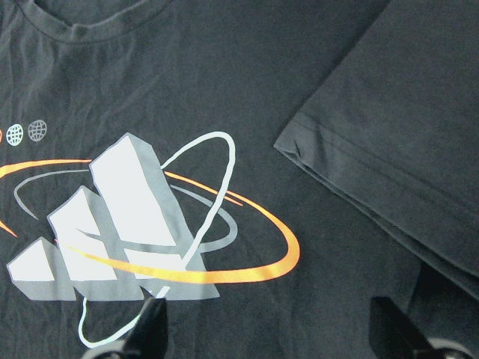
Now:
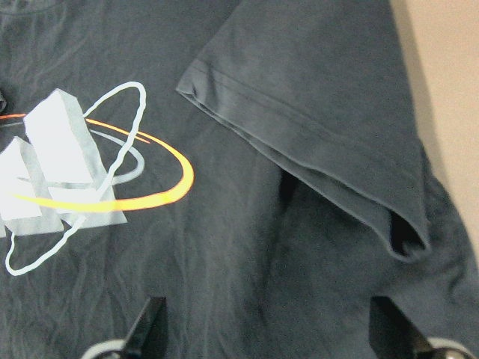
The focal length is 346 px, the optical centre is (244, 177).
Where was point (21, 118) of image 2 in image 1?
[86, 164]
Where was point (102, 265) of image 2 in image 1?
[192, 345]
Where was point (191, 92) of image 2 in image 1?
[293, 151]
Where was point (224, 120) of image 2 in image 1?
[340, 190]
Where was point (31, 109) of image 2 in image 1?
[97, 155]
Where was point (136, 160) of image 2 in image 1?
[228, 225]
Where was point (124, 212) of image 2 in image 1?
[216, 285]
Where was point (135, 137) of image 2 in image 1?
[224, 198]
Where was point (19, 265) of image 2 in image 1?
[96, 337]
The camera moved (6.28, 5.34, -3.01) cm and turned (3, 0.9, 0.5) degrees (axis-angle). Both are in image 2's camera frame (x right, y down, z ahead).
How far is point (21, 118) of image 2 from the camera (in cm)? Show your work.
In image 1: (86, 164)
Lens distortion: small
Corrected for the turn = (86, 164) rotated by (-3, -0.9, -0.5) degrees = (79, 184)
Shift in y = 184 - 118 = 66 px
Pixels from centre = 184 - 177 = 7 px
Depth = (focal length · move down - pixels from centre · move ahead) / shift = (346 · 5.34 - 7 · (-3.01)) / 66 = (1847.64 - (-21.07)) / 66 = 1868.71 / 66 = 28.3 cm
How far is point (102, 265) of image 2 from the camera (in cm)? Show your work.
In image 1: (192, 345)
Lens distortion: small
Corrected for the turn = (192, 345) rotated by (-3, -0.9, -0.5) degrees = (187, 369)
Shift in y = 369 - 265 = 104 px
Pixels from centre = 369 - 177 = 192 px
Depth = (focal length · move down - pixels from centre · move ahead) / shift = (346 · 5.34 - 192 · (-3.01)) / 104 = (1847.64 - (-577.92)) / 104 = 2425.56 / 104 = 23.3 cm
